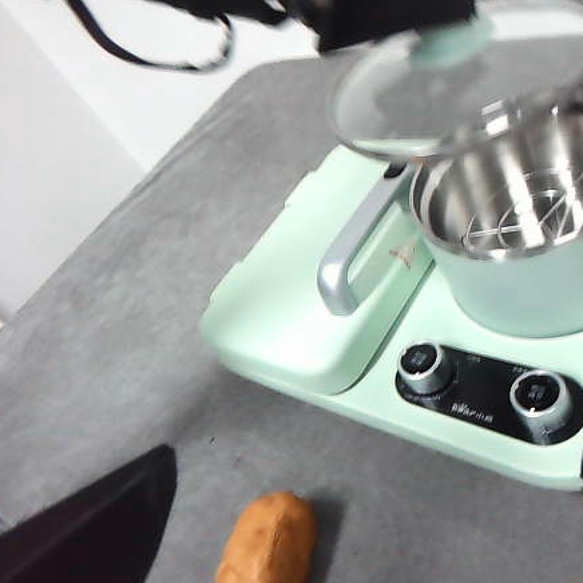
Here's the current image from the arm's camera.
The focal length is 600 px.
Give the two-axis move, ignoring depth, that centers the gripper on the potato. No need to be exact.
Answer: left by 8 centimetres; down by 22 centimetres
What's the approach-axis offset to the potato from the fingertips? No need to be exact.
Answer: 20 centimetres
